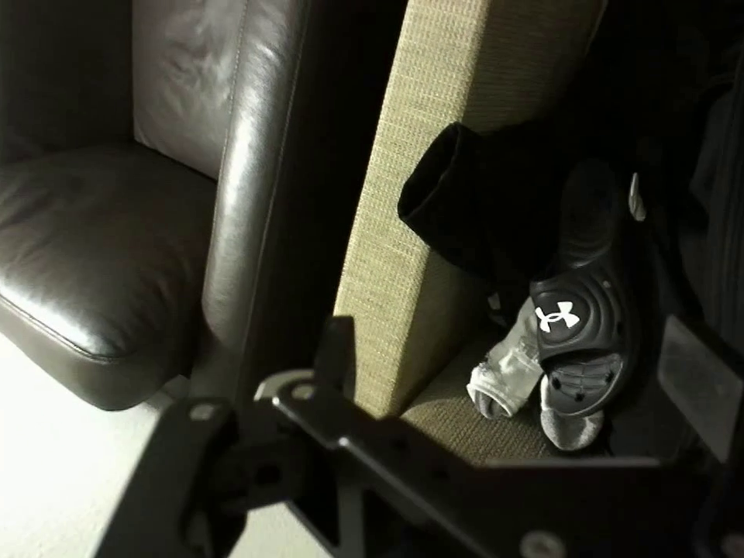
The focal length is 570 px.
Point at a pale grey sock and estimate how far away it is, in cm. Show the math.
Position in the image: (505, 376)
Opposite edges: (494, 346), (539, 381)
Size in the image = √((539 − 494)² + (381 − 346)²) = 57 px
Real size ≈ 6.6 cm
Depth = focal length × real size / size in the image = 570 × 6.6 / 57 = 66.0 cm
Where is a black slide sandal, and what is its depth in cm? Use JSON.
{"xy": [587, 309], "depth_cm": 57.6}
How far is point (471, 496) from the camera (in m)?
0.080
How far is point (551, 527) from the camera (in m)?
0.073
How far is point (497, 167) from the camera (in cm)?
60.8
